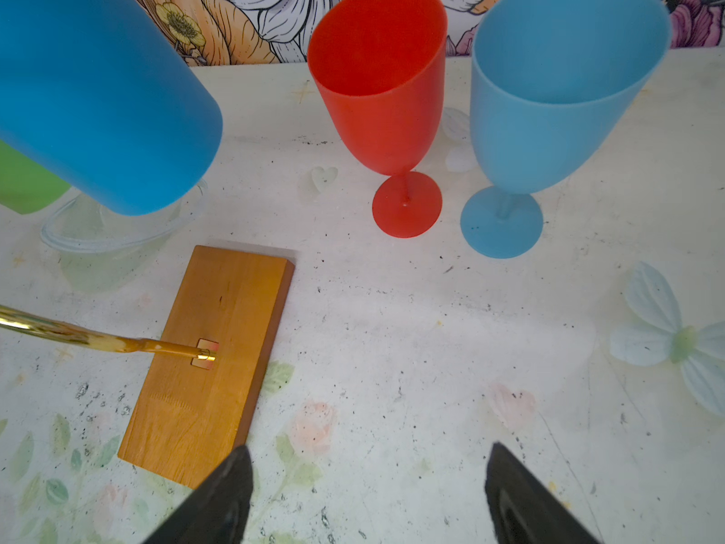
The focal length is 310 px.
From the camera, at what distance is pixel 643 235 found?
264mm

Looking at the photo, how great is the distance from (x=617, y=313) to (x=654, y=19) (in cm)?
19.3

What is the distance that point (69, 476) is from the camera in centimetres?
32.1

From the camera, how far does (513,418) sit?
0.792 feet

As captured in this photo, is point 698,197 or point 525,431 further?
point 698,197

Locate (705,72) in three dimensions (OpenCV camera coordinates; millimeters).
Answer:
(334, -182, 300)

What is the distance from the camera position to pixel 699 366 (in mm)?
224

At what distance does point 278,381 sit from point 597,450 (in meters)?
0.275

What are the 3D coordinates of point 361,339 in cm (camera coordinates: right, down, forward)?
(-0.1, 6.3, 29.3)

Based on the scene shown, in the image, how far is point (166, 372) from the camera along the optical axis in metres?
0.309

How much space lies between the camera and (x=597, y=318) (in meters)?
0.251

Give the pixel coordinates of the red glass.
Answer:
(383,94)

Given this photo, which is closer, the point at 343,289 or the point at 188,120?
the point at 188,120

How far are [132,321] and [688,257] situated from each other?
0.565 meters

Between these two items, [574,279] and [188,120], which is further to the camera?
[574,279]

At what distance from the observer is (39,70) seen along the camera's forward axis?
10.7 cm

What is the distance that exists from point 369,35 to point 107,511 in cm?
46.1

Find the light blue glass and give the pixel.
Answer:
[550, 103]

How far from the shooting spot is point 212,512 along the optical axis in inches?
2.65
